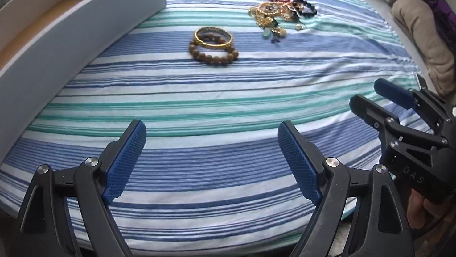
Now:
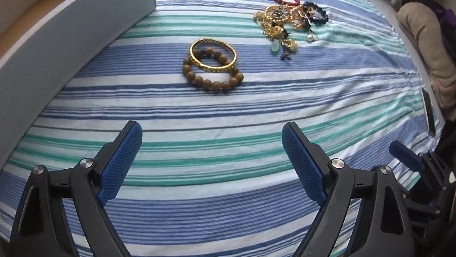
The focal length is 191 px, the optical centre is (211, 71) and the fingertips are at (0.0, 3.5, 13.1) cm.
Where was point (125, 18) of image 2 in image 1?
[141, 13]
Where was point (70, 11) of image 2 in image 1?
[90, 7]
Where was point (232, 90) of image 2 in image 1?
[230, 64]
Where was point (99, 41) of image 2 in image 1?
[118, 30]
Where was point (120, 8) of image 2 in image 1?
[138, 3]
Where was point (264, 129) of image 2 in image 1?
[257, 93]
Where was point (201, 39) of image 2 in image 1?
[204, 27]
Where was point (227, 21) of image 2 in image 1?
[226, 15]
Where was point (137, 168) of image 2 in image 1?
[150, 122]
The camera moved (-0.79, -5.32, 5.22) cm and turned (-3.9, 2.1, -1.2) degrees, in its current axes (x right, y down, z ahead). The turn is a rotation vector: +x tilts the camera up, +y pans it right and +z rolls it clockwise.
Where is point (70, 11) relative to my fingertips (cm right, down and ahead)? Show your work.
Match in image 1: (90, 7)
Lens distortion: too large to triangulate
Depth: about 15.8 cm
Right of the camera: about -15.3 cm
Down from the camera: about -6.4 cm
From the fingertips = (right, down, depth) - fingertips = (-15.3, -6.4, 15.8) - (0.0, 3.5, 13.1) = (-15.3, -9.9, 2.7) cm
Between the fingers? no
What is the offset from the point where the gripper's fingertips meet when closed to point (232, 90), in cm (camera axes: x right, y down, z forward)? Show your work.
Match in image 1: (230, 64)
Lens distortion: small
Without the rotation = (230, 64) rotated by (3.9, -2.1, 1.2) degrees = (223, 51)
Parallax in y = 51 - 90 = -39 px
Pixels from centre = 51 - 71 = -20 px
Depth = (focal length * move down - pixels from centre * move ahead) / parallax = (191 * (-5.32) - (-20) * 5.22) / (-39) = (-1016.12 - (-104.4)) / (-39) = -911.72 / (-39) = 23.4 cm
Right of the camera = (x - centre x) * depth / focal length = (232 - 211) * 23.4 / 191 = 2.6 cm
Down from the camera = (y - centre y) * depth / focal length = (90 - 71) * 23.4 / 191 = 2.3 cm
From the fingertips = (right, down, depth) - fingertips = (2.6, 2.3, 23.4) - (0.0, 3.5, 13.1) = (2.6, -1.2, 10.3) cm
Between the fingers? no
